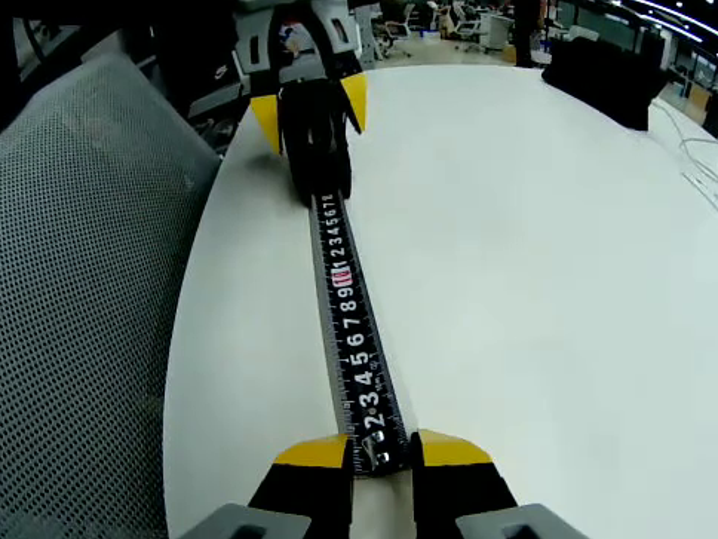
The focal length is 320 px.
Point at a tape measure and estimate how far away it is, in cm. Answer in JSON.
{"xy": [359, 379], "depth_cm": 13.8}
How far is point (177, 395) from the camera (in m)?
0.144
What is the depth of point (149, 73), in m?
0.782
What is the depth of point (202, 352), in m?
0.161
